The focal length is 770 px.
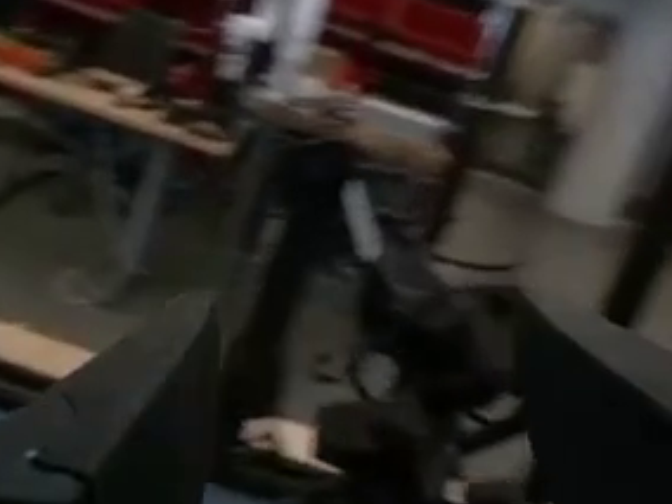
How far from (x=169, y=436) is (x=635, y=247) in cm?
78.8

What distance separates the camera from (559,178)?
18.046ft

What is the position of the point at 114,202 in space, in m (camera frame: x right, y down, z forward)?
(-1.011, -0.230, 3.450)

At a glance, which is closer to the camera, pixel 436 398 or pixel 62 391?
pixel 62 391

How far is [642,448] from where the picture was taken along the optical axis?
0.248 feet

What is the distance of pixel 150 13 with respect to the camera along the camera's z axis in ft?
12.579

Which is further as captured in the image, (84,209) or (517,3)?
(517,3)

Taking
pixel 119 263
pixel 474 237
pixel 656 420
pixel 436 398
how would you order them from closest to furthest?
pixel 656 420 → pixel 436 398 → pixel 119 263 → pixel 474 237

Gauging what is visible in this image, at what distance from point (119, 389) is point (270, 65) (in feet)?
9.245

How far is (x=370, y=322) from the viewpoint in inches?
23.29

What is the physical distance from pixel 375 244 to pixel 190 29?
11.486 ft

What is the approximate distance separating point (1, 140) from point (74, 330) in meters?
2.187

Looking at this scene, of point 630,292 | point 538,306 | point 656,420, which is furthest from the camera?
point 630,292

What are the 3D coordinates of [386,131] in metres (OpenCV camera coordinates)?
(0.191, -0.464, 2.911)

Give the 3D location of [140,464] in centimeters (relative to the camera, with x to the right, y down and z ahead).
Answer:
(-1.8, 1.9, 7.1)

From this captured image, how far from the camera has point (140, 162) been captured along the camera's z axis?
354.5 cm

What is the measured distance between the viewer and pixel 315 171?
2.470 ft

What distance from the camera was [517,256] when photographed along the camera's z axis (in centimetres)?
512.6

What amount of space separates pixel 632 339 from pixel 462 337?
43.0 centimetres

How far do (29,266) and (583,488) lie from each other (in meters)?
3.296

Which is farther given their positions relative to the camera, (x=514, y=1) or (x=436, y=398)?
(x=514, y=1)

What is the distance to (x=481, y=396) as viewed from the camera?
0.512 m

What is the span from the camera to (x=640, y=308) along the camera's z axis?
2.658 feet
